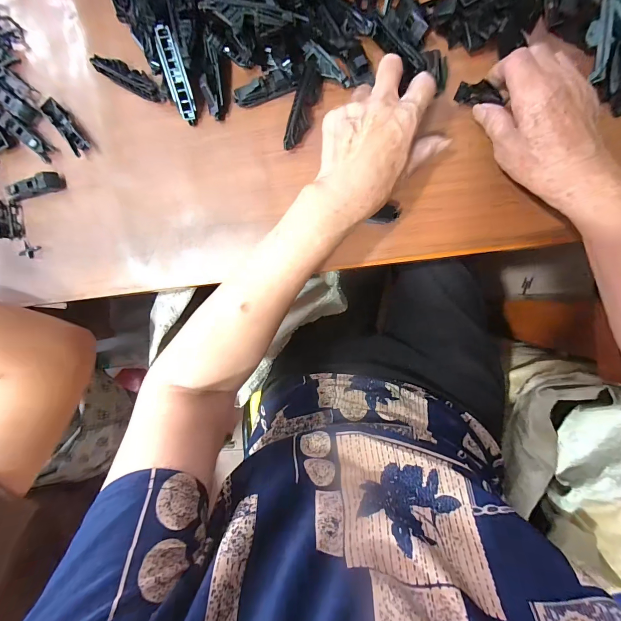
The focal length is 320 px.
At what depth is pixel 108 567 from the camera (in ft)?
0.524

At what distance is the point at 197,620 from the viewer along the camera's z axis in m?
0.155

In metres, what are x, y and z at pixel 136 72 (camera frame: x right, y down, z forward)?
(-0.185, -0.253, 0.336)

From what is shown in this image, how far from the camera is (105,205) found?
0.354 m

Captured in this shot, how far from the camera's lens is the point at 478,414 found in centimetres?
40.9

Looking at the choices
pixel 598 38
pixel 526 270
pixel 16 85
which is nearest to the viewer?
pixel 598 38

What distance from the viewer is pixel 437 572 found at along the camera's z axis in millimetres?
190

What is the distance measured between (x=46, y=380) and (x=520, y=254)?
40.55 inches

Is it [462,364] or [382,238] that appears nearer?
[382,238]

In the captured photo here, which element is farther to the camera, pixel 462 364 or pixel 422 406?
pixel 462 364

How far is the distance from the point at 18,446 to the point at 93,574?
22.7cm

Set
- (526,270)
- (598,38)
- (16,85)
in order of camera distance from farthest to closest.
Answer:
(526,270)
(16,85)
(598,38)

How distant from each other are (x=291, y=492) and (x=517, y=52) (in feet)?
1.270

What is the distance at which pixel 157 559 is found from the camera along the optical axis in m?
0.169

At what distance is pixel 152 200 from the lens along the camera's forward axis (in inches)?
13.86

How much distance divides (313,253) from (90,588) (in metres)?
0.235

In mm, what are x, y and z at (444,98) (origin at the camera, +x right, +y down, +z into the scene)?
(134, -212, 315)

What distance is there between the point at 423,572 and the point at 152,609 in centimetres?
15.1

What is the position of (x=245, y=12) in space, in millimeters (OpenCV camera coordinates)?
(-57, -262, 277)

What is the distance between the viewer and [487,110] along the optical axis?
28.7 centimetres

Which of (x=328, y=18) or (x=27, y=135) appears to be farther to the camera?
(x=27, y=135)

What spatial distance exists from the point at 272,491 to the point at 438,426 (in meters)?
0.200

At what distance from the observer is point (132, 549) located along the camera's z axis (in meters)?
0.167
